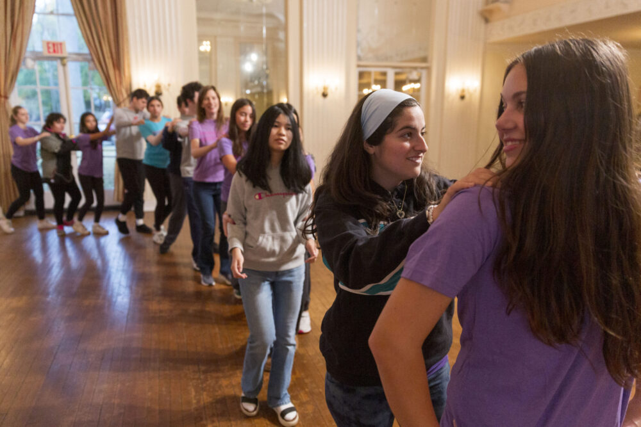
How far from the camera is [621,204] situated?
0.74 metres

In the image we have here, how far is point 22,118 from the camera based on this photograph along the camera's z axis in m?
6.66

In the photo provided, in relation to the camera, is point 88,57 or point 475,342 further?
point 88,57

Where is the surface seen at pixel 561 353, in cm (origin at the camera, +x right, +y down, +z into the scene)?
(40, 23, 78)

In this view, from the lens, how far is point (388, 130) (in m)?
1.28

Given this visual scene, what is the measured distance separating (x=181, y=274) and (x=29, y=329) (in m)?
1.45

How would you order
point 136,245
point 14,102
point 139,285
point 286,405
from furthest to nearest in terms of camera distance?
point 14,102
point 136,245
point 139,285
point 286,405

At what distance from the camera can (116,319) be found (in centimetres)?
366

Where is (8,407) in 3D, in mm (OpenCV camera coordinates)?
(-1677, 1045, 2533)

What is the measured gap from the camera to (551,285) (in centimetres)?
74

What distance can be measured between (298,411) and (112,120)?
17.1 ft

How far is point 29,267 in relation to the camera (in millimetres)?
4891

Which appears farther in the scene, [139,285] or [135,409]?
[139,285]

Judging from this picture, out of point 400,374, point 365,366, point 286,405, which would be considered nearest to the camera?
point 400,374

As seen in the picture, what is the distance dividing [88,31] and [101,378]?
257 inches

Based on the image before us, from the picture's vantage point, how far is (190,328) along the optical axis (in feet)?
11.6

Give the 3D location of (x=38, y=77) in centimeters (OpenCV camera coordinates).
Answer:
(-463, -224, 774)

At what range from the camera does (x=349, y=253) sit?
3.60 feet

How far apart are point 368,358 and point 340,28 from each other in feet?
26.0

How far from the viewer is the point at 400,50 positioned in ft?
29.2

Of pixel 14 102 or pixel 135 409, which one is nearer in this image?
pixel 135 409

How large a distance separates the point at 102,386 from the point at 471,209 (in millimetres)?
2710

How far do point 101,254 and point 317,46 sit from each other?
16.7ft
